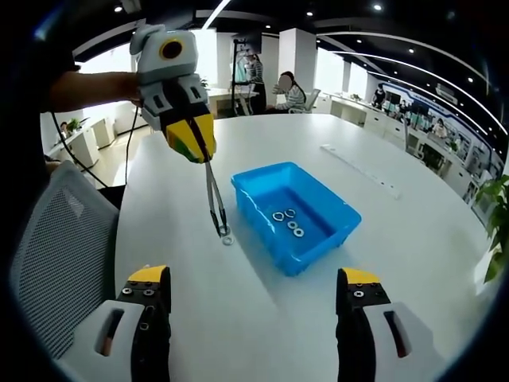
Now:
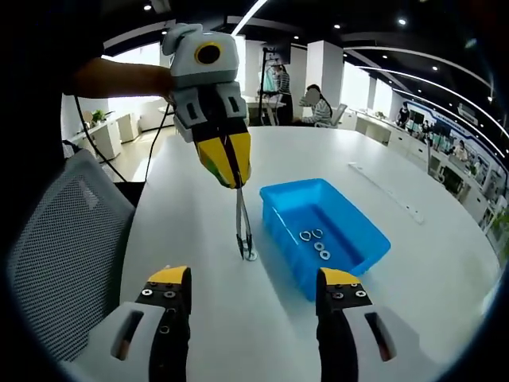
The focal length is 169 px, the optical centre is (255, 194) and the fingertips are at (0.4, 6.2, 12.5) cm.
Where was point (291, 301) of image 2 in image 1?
[270, 277]
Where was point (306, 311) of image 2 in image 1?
[284, 286]
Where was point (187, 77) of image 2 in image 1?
[152, 73]
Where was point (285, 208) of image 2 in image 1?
[258, 192]
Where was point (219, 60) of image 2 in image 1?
[180, 54]
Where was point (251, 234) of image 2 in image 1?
[225, 212]
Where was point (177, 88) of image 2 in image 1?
[144, 84]
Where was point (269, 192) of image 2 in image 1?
[240, 179]
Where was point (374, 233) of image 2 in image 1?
[344, 208]
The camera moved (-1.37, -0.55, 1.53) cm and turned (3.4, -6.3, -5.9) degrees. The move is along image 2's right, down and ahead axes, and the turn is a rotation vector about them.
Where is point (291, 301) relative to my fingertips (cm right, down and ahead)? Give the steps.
Same point in image 1: (270, 277)
Lens distortion: too large to triangulate
Depth ≈ 15.7 cm
Right of the camera ≈ 4.0 cm
Down from the camera ≈ 11.8 cm
From the fingertips = (right, down, depth) − fingertips = (4.0, 11.8, 15.7) − (0.4, 6.2, 12.5) = (3.6, 5.6, 3.2) cm
Between the fingers? no
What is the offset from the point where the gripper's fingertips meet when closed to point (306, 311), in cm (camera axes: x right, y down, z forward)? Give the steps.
Same point in image 1: (284, 286)
Lens distortion: too large to triangulate
Depth ≈ 14.6 cm
Right of the camera ≈ 5.6 cm
Down from the camera ≈ 12.8 cm
From the fingertips = (right, down, depth) − fingertips = (5.6, 12.8, 14.6) − (0.4, 6.2, 12.5) = (5.2, 6.6, 2.1) cm
Between the fingers? no
